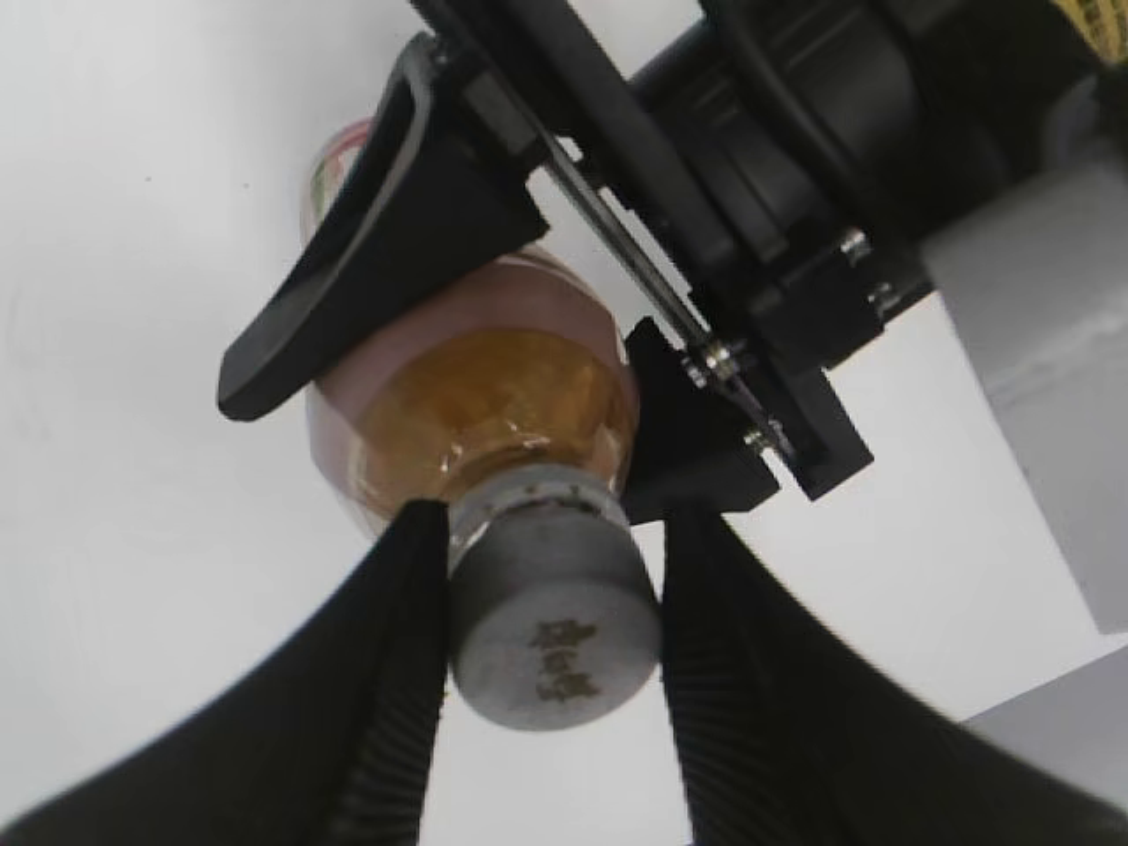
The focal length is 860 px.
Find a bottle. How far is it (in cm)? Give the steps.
Pixel: (490, 404)
Edge pixels: (412, 309), (646, 676)
Apparent span = √((646 − 412)² + (676 − 309)²) = 435 px
Actual span ≈ 6.8 cm
Depth = focal length × actual span ÷ apparent span = 860 × 6.8 ÷ 435 = 13.4 cm
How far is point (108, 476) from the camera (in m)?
0.309
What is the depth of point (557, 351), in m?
0.143
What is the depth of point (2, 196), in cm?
26.4
